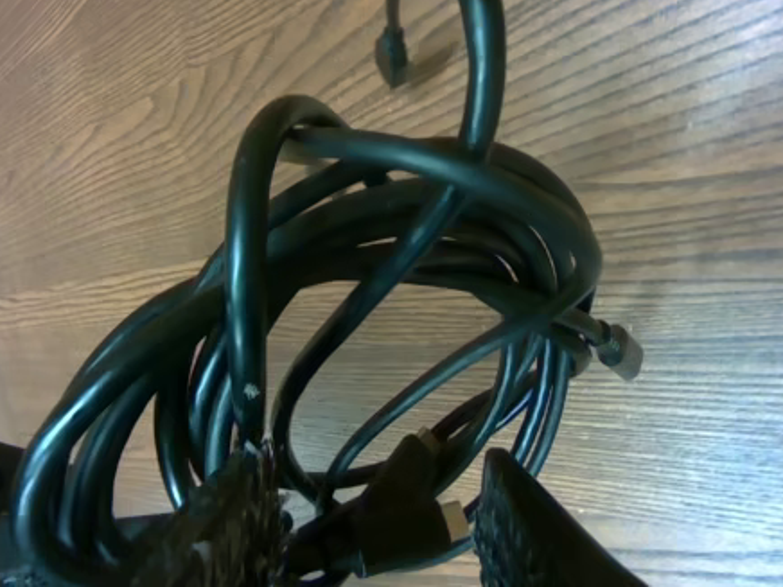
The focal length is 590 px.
In the direction the gripper is pointing, how far off is the small connector at column 392, row 58?
23.3 cm
Determine the vertical component, in the gripper camera image, of the small connector at column 392, row 58's offset from the gripper's pointing line.
4.3 cm up
From the jaws, how far left or right is the small connector at column 392, row 58?
0.2 cm right
